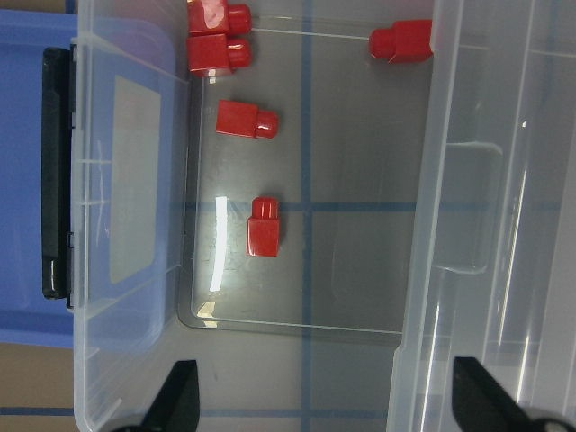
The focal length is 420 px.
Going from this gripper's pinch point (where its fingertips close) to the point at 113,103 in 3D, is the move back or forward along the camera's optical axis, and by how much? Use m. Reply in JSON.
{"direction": "forward", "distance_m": 0.132}

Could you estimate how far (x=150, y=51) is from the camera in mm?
340

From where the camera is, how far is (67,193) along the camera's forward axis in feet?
0.981

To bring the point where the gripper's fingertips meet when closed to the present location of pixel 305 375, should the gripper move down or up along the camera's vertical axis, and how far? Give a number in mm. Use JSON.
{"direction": "down", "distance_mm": 119}

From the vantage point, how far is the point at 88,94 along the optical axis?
0.872 ft

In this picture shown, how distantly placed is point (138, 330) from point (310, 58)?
306 mm

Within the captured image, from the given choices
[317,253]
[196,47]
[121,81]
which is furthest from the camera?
[317,253]

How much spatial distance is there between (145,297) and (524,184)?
1.291 ft

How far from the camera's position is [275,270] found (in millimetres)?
450

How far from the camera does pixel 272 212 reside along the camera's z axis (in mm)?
410

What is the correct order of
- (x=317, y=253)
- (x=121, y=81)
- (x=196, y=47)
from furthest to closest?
1. (x=317, y=253)
2. (x=196, y=47)
3. (x=121, y=81)

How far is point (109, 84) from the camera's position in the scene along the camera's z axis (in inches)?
11.16

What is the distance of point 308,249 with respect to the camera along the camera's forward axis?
1.465ft

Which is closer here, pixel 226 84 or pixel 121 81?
pixel 121 81

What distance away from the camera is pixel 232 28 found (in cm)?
39.1

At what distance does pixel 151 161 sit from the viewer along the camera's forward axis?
1.176 ft

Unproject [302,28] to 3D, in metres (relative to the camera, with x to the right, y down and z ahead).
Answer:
(0.012, -0.188, 0.415)

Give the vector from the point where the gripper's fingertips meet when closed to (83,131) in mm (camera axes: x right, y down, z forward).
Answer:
(-146, -113, 109)

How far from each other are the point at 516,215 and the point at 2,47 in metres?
0.554

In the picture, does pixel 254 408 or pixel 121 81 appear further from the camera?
pixel 254 408

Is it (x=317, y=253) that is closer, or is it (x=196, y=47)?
(x=196, y=47)

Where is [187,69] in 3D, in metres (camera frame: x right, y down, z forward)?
(-0.103, -0.148, 0.419)

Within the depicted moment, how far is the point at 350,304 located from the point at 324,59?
258 mm

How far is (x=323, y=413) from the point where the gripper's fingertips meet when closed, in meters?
0.352

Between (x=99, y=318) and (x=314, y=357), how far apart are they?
0.245 metres

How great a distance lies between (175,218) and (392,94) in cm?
25.4

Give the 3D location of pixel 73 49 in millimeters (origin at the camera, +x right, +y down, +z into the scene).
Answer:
(-142, -110, 272)
